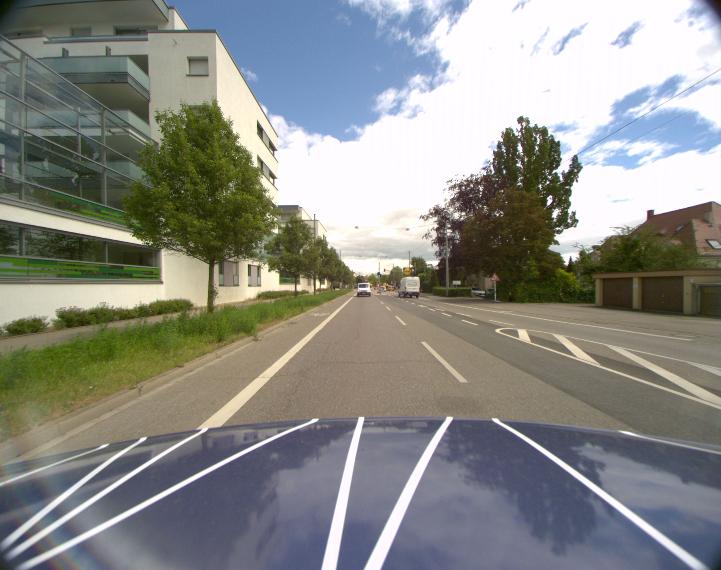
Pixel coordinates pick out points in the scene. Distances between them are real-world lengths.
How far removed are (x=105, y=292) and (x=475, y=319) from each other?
727 inches

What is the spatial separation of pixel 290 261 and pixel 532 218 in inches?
837

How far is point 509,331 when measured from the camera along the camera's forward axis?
10.4 m

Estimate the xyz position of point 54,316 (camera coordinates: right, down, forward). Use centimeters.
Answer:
(-1205, 126, 1034)

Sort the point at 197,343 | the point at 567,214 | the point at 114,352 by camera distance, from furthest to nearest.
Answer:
1. the point at 567,214
2. the point at 197,343
3. the point at 114,352

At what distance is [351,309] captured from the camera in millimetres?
18676

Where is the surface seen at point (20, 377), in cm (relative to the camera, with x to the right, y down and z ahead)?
(-521, 141, 401)

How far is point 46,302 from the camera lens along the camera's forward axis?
10100 millimetres

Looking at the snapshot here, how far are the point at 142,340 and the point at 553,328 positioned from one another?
1532 centimetres

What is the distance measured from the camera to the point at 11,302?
9.10 m

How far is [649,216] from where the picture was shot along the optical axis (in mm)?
39422

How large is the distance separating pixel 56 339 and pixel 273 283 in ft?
86.4

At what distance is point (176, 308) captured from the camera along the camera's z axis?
14720mm

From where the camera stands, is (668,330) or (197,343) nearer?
(197,343)

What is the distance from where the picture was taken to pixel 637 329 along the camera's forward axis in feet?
37.1

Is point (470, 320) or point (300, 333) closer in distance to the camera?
point (300, 333)

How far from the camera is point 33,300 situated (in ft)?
31.8

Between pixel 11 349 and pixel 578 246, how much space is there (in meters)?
37.3

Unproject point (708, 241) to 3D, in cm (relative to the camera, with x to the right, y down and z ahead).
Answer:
(3936, -492, 2928)

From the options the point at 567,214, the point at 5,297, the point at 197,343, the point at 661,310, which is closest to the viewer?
the point at 197,343

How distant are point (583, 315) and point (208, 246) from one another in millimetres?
21130

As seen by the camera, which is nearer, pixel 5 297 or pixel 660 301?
pixel 5 297

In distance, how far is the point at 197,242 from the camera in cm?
751
